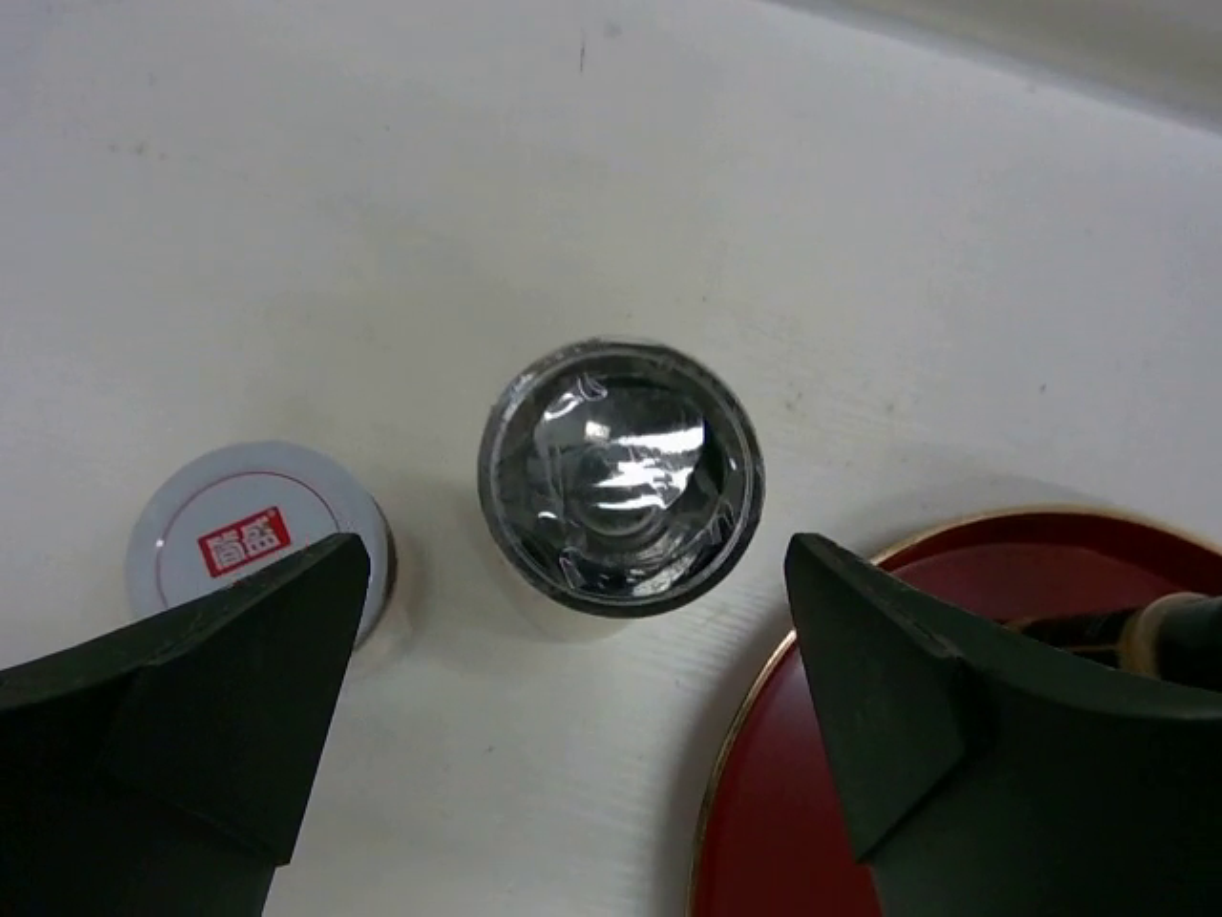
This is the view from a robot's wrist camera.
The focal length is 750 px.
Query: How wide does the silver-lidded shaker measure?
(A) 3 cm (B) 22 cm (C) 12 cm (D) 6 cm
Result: (D)
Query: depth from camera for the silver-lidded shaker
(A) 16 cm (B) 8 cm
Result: (A)
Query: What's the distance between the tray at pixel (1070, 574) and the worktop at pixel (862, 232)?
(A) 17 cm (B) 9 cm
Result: (A)
